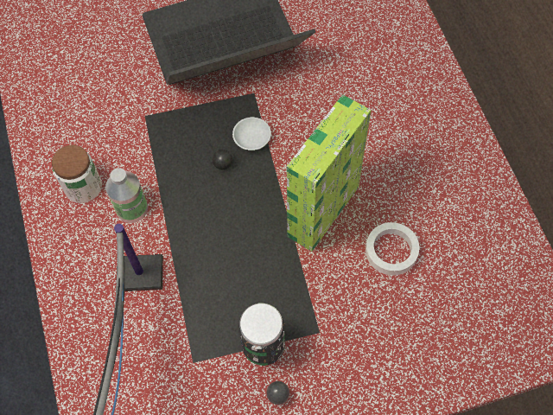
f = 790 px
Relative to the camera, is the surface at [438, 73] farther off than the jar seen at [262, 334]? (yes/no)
Yes.

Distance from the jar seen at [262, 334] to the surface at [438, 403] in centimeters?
36cm.

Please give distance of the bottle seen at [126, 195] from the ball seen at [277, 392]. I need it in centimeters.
47cm.

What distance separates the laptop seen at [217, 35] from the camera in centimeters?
182cm.

